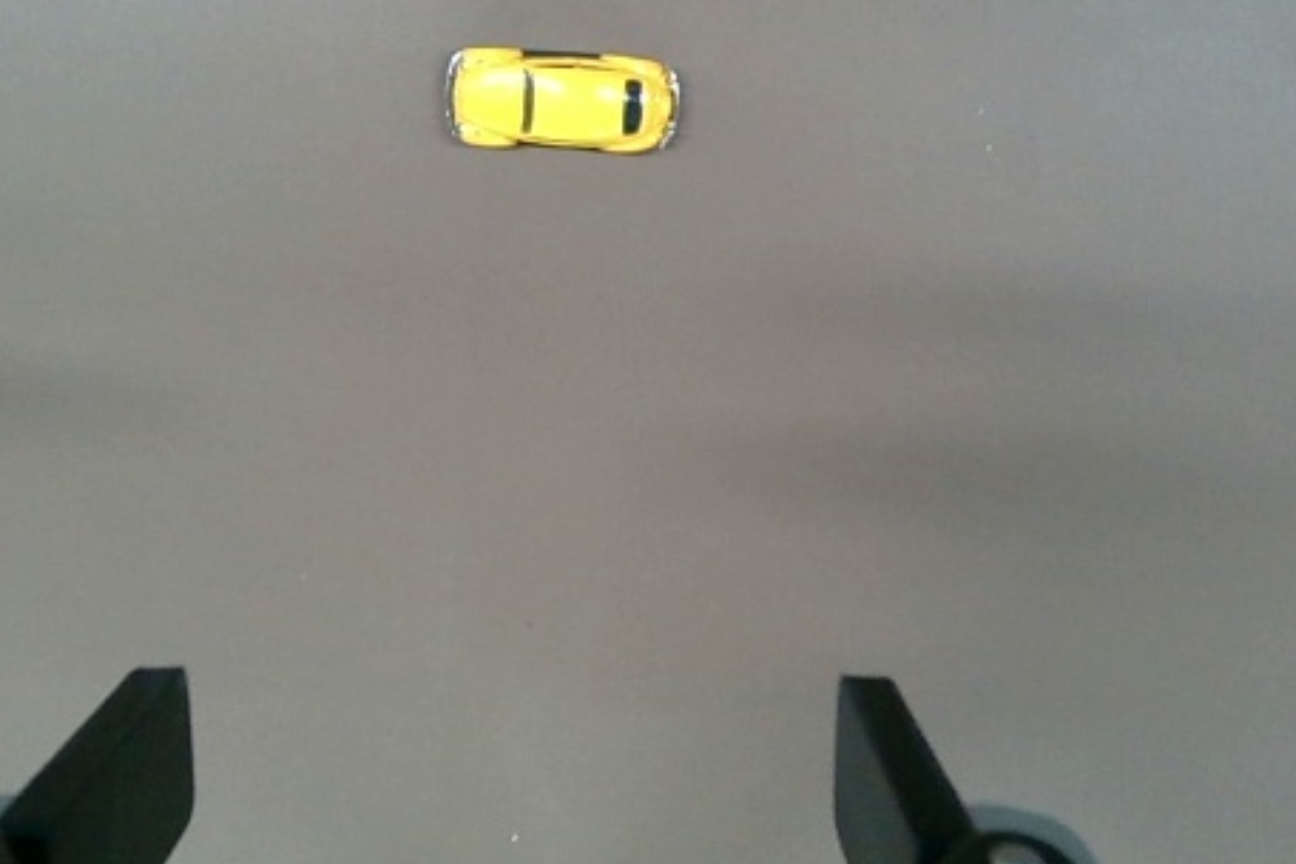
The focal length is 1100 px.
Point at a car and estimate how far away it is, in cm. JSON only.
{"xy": [561, 100], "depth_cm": 50.8}
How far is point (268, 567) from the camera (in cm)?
60.0
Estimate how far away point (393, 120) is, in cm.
54.9
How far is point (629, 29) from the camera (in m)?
0.54
